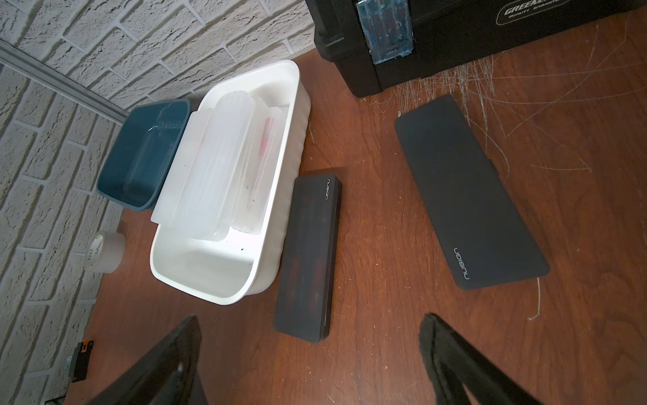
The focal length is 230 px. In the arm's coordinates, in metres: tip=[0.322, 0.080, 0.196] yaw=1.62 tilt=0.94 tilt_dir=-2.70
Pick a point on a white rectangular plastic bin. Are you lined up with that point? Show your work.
White rectangular plastic bin: pixel (230, 269)
Where the gripper would land, going straight down: (392, 309)
Offset right in the picture ≈ -0.252 m
Offset up in the picture ≈ 0.050 m
Picture right, in the arm's axes = (cos(yaw), sin(yaw)) = (cos(1.62), sin(1.62)) = (-0.049, 0.999)
Picture up, in the arm's axes = (-sin(yaw), cos(yaw)) = (-0.999, -0.049)
Move = offset right × picture right + offset up × picture up = -0.252 × (-0.049, 0.999) + 0.050 × (-0.999, -0.049) = (-0.038, -0.254) m
New position = tip + move = (0.322, 0.080) + (-0.038, -0.254) = (0.284, -0.174) m
Length of the move = √((-0.038)² + (-0.254)²) = 0.257 m
Lined up (within 0.02 m)? 0.257 ≥ 0.02, so no
